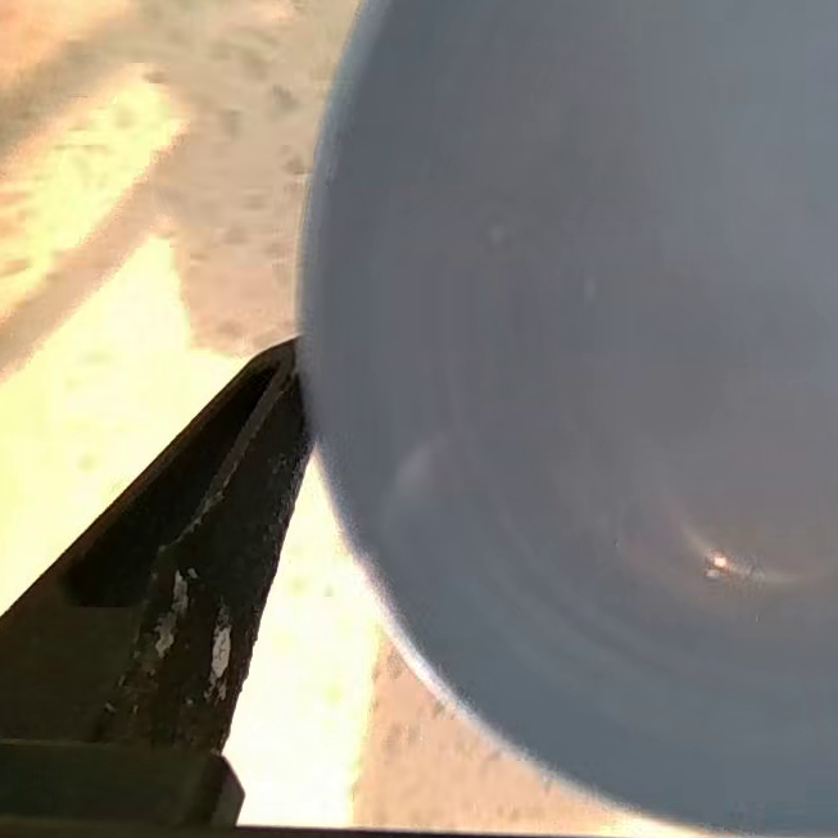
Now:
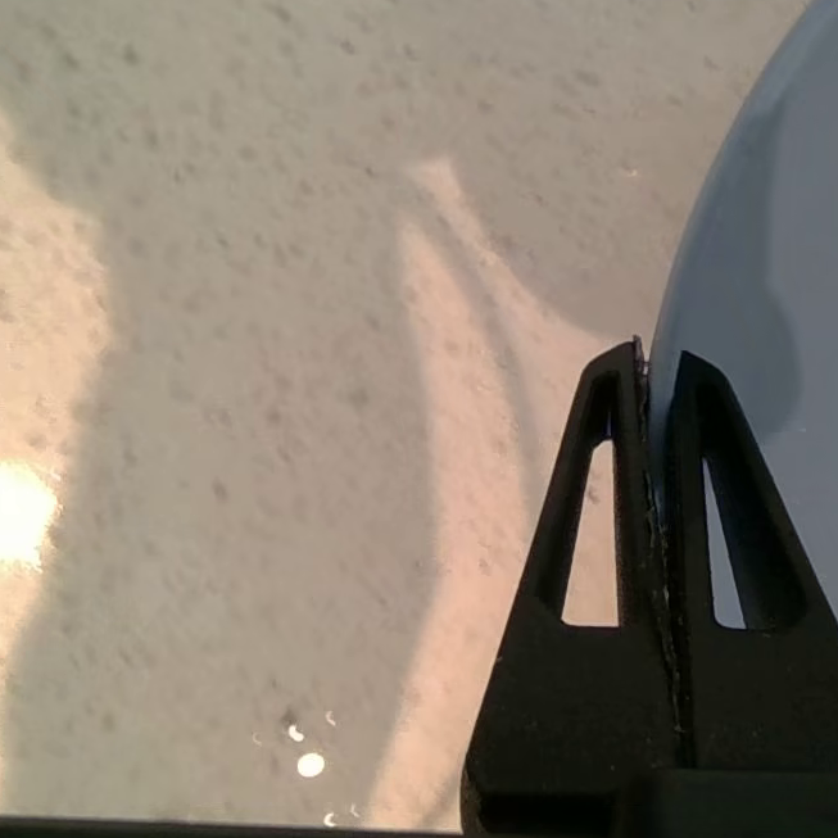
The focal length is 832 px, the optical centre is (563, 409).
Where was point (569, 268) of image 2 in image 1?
out of view
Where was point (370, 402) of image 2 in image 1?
[696, 479]
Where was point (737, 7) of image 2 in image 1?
out of view
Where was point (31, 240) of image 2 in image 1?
[236, 305]
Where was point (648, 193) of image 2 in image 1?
out of view
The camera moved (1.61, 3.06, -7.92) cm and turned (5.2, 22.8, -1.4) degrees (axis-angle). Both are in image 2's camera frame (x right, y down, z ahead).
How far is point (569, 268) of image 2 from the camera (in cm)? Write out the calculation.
In image 1: out of view, so can't triangulate
Depth ~ 25.9 cm
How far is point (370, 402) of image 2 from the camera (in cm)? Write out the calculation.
In image 1: (696, 479)
Lens distortion: small
Corrected for the turn = (696, 479) rotated by (-5.2, -22.8, 1.4) degrees = (356, 558)
Disparity in y = 558 - 402 = 156 px
Pixels from centre = 558 - 409 = 149 px
Depth = (focal length * move down - pixels from centre * move ahead) / disparity = (832 * 3.06 - 149 * (-7.92)) / 156 = (2545.92 - (-1180.08)) / 156 = 3726 / 156 = 23.9 cm
